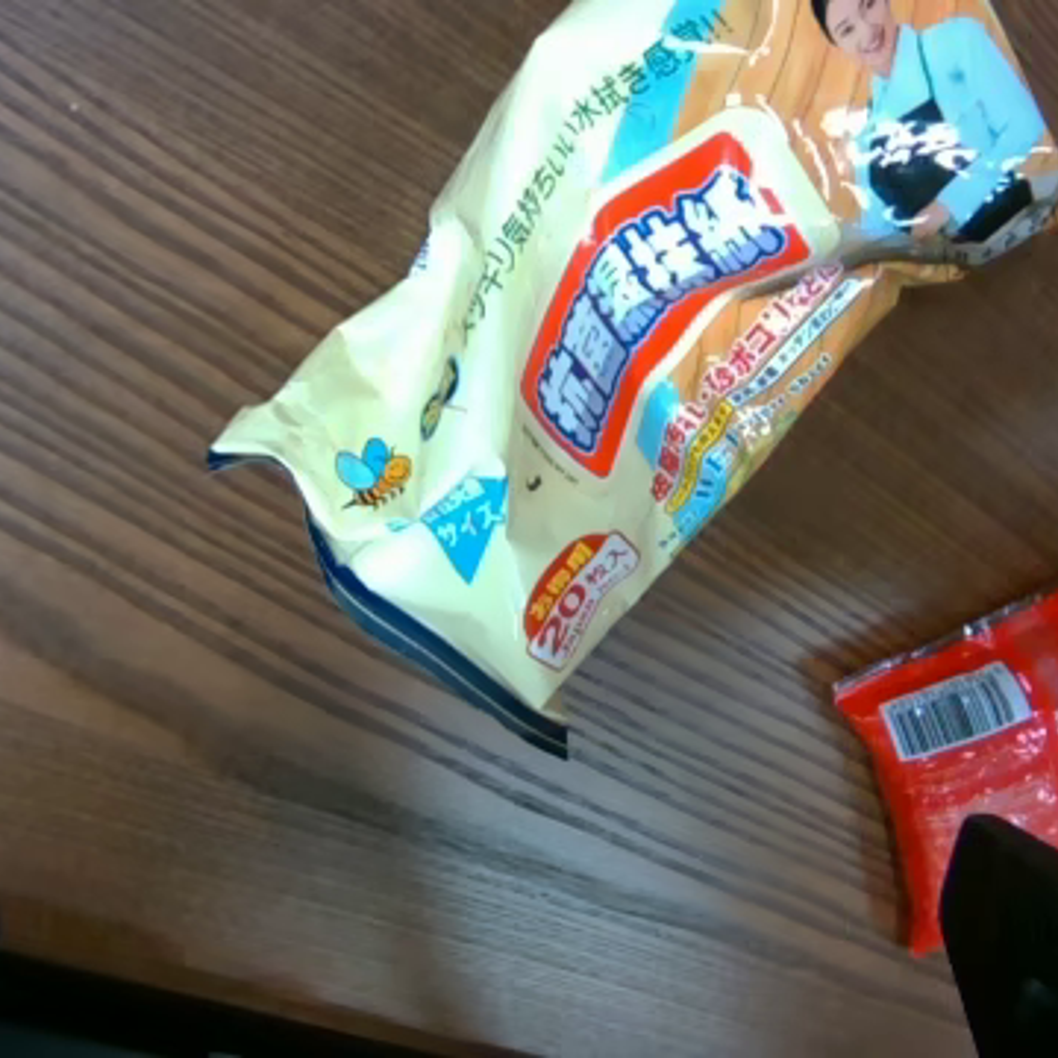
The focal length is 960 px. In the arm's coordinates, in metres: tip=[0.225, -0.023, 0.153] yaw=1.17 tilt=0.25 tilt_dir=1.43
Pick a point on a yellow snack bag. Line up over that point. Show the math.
Yellow snack bag: at (750, 160)
Where the gripper would land: (328, 471)
Gap right in the image ≈ 0.095 m
Gap up in the image ≈ 0.063 m
Image right, in the arm's axes = (cos(yaw), sin(yaw)) = (cos(1.17), sin(1.17)) = (0.390, 0.921)
Image up, in the arm's axes = (-sin(yaw), cos(yaw)) = (-0.921, 0.390)
Move = gap right · image right + gap up · image up = 0.095 · (0.390, 0.921) + 0.063 · (-0.921, 0.390) = (-0.021, 0.112) m
Goal = tip + move = (0.225, -0.023) + (-0.021, 0.112) = (0.204, 0.089) m
Length of the move = √((-0.021)² + 0.112²) = 0.114 m
Lined up before the move (within 0.02 m)? 0.114 ≥ 0.02, so no
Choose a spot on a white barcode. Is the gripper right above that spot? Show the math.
White barcode: at (968, 706)
Where the gripper would land: (328, 471)
Gap right in the image ≈ 0.213 m
Gap up in the image ≈ -0.110 m
Image right, in the arm's axes = (cos(yaw), sin(yaw)) = (cos(1.17), sin(1.17)) = (0.390, 0.921)
Image up, in the arm's axes = (-sin(yaw), cos(yaw)) = (-0.921, 0.390)
Move = gap right · image right + gap up · image up = 0.213 · (0.390, 0.921) + (-0.110) · (-0.921, 0.390) = (0.184, 0.153) m
Goal = tip + move = (0.225, -0.023) + (0.184, 0.153) = (0.409, 0.130) m
Length of the move = √(0.184² + 0.153²) = 0.239 m
Lined up (within 0.02 m)? 0.239 ≥ 0.02, so no
